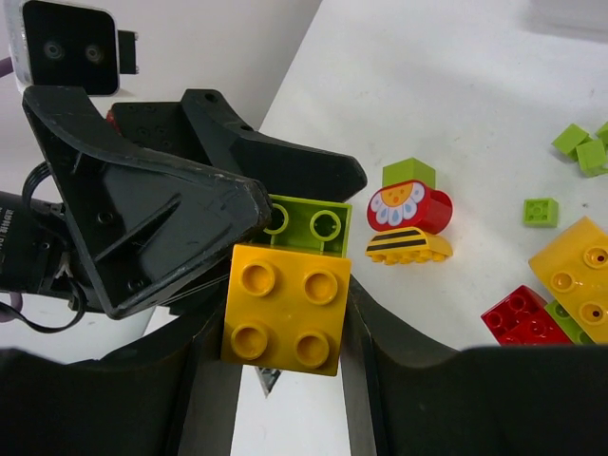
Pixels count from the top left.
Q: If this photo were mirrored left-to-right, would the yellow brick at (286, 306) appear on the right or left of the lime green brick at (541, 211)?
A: right
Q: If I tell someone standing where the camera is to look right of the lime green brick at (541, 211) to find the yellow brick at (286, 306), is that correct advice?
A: no
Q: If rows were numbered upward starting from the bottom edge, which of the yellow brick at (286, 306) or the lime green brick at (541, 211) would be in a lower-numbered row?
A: the yellow brick
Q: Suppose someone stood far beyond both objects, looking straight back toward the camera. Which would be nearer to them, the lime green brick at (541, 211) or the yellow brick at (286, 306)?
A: the lime green brick
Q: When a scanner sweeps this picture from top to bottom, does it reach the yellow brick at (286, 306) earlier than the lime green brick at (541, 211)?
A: no
